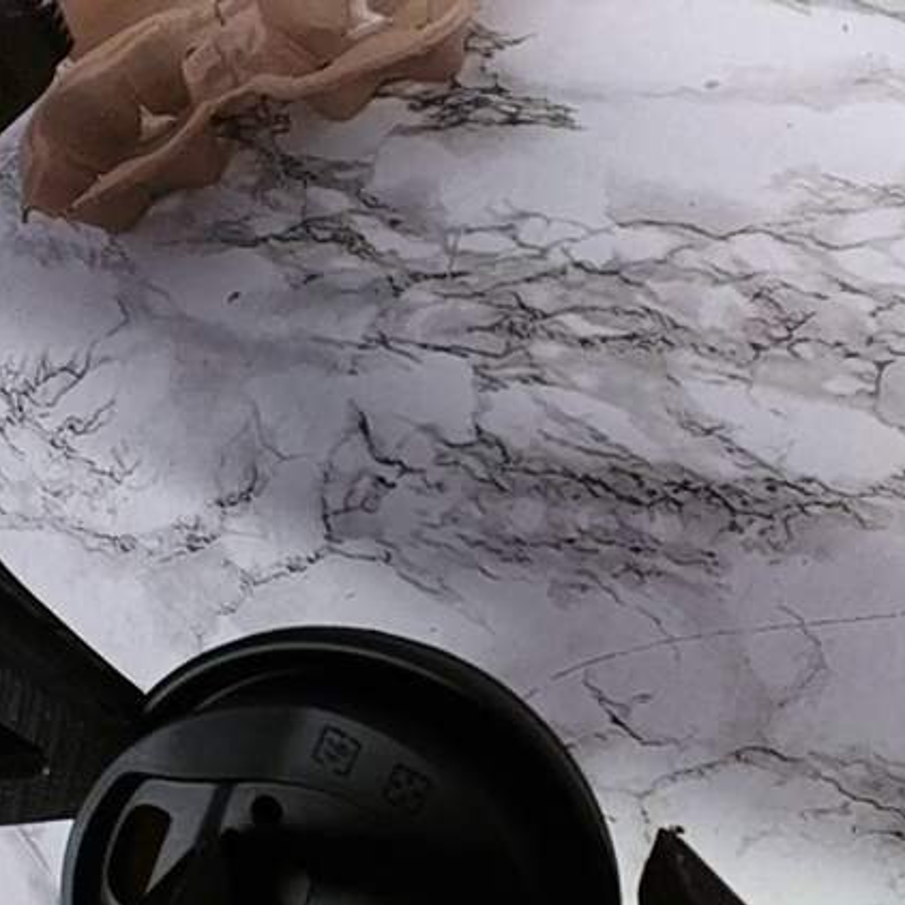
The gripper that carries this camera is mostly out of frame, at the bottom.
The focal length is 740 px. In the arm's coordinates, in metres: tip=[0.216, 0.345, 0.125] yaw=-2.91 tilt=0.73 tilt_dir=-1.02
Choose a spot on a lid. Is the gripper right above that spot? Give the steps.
Lid: at (423, 818)
Spot straight below the gripper: (434, 883)
Gap right in the picture ≈ 0.003 m
Gap up in the picture ≈ 0.012 m
Picture right, in the arm's axes = (cos(yaw), sin(yaw)) = (cos(-2.91), sin(-2.91)) = (-0.973, -0.230)
Picture up, in the arm's axes = (-sin(yaw), cos(yaw)) = (0.230, -0.973)
Move = gap right × picture right + gap up × picture up = 0.003 × (-0.973, -0.230) + 0.012 × (0.230, -0.973) = (0.000, -0.012) m
Target = tip + move = (0.216, 0.345) + (0.000, -0.012) = (0.216, 0.333) m
Distance to move = √(0.000² + (-0.012)²) = 0.012 m
Lined up (within 0.02 m)? 0.012 < 0.02, so yes
